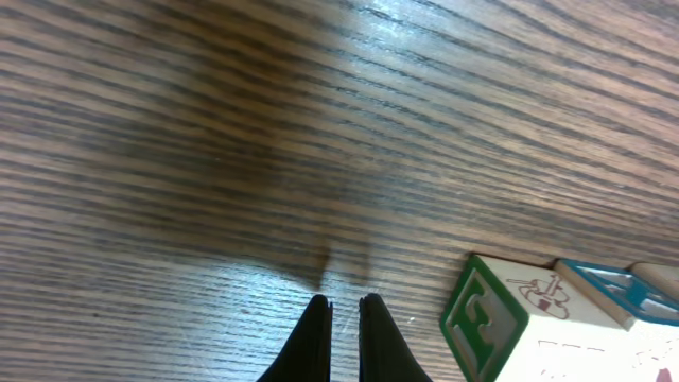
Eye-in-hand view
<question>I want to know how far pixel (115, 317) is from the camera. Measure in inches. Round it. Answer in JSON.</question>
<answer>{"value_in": 4}</answer>
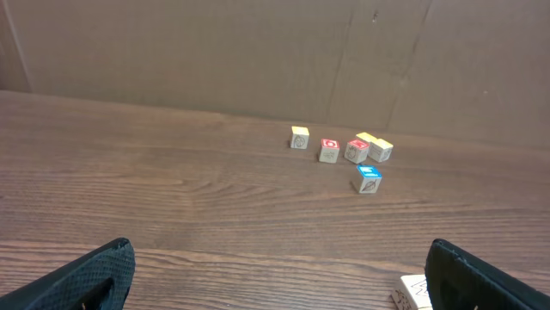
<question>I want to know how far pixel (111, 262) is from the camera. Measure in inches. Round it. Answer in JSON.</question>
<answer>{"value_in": 3}</answer>
